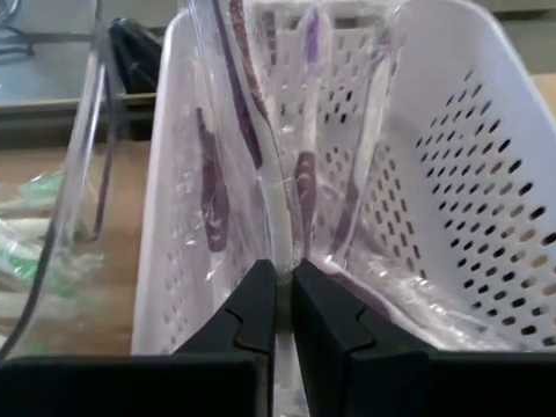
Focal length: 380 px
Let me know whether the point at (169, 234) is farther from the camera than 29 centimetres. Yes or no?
no
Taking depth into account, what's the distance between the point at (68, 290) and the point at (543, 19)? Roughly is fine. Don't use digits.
two hundred ten centimetres
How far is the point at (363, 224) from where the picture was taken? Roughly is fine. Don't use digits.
twenty-two centimetres
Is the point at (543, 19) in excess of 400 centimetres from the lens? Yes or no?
no
